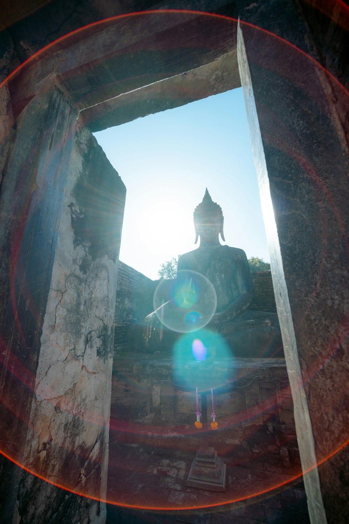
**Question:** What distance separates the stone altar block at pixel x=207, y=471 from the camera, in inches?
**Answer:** 126.4 in

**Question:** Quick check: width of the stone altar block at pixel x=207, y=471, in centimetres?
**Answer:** 50.5 cm

